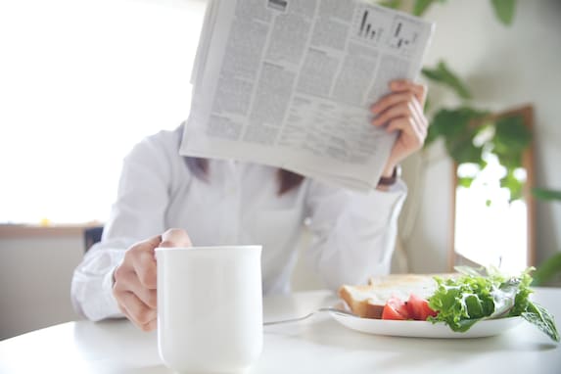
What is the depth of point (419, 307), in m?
0.564
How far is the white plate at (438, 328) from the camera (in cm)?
53.3
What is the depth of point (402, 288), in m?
0.704
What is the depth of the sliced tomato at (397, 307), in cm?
57.4
